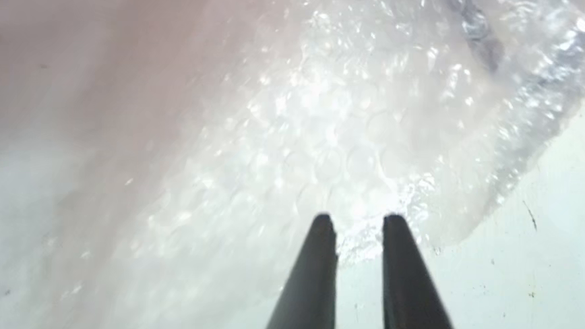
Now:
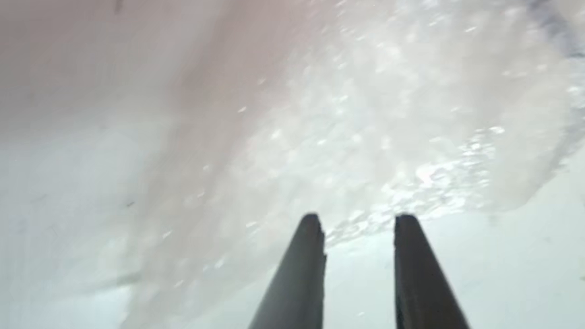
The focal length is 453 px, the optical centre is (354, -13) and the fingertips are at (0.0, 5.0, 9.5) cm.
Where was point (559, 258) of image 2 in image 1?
[506, 278]
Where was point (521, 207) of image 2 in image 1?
[463, 239]
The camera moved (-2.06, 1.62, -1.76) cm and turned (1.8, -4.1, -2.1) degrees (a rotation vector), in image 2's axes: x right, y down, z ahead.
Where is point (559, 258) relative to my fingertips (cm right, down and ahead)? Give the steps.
Match in image 1: (506, 278)
Lens distortion: small
Without the rotation = (506, 278) rotated by (-1.8, 4.1, 2.1) degrees = (535, 313)
Shift in y = 313 - 258 = 55 px
Pixels from centre = 313 - (-13) = 326 px
Depth = (focal length * move down - pixels from centre * move ahead) / shift = (453 * 1.62 - 326 * (-1.76)) / 55 = (733.86 - (-573.76)) / 55 = 1307.62 / 55 = 23.8 cm
Right of the camera ≈ 10.8 cm
Down from the camera ≈ 13.3 cm
Offset = (right, down, depth) - fingertips = (10.8, 13.3, 23.8) - (0.0, 5.0, 9.5) = (10.8, 8.3, 14.3) cm
Would the fingertips close on that exact spot? no
